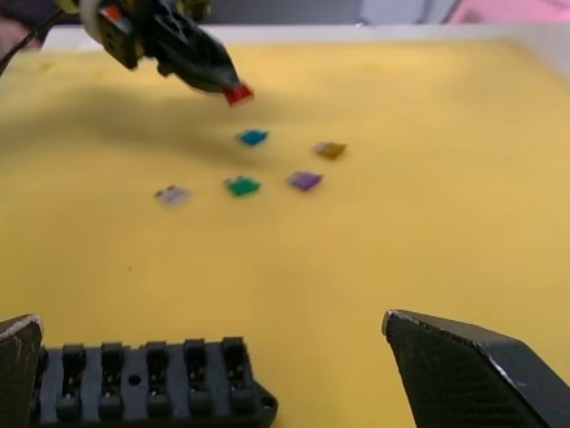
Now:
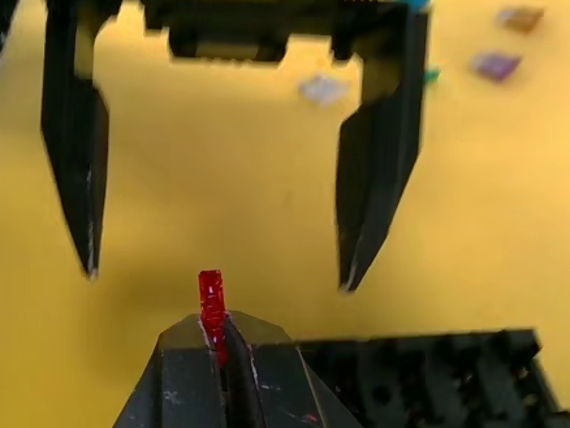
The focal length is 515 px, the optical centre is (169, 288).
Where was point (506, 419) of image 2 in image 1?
[214, 394]
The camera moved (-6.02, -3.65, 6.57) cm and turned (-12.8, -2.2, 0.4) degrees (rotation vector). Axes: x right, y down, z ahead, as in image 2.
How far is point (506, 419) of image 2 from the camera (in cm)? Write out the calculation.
Same point in image 1: (214, 394)
Lens distortion: small
With the camera's turn undone = (214, 394) rotated by (12.8, 2.2, -0.4) degrees = (233, 277)
Disparity in x = 233 − 506 = -273 px
Pixels from centre = 233 − 169 = 64 px
Depth = (focal length × move right − pixels from centre × move ahead) / disparity = (515 × (-6.02) − 64 × 6.57) / (-273) = (-3100.3 − 420.48) / (-273) = -3520.78 / (-273) = 12.9 cm
